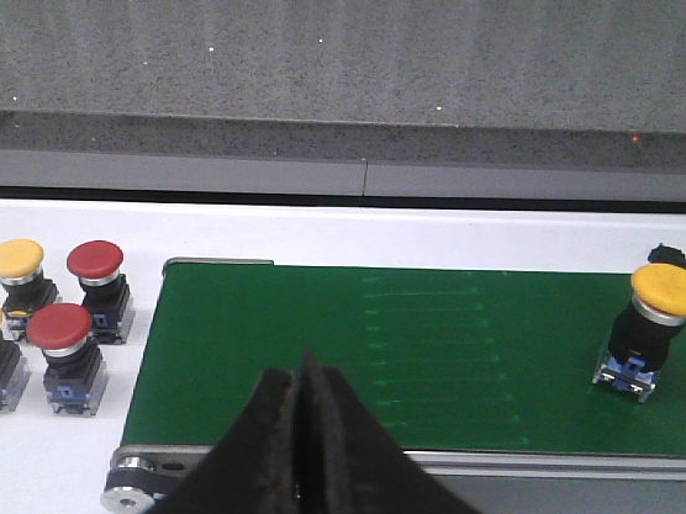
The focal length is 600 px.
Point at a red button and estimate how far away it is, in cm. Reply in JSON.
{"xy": [95, 259], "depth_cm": 43.2}
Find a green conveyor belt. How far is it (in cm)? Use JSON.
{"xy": [465, 360], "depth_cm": 37.5}
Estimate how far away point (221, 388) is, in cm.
35.6
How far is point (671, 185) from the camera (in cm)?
60.4
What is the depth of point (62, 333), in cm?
37.8
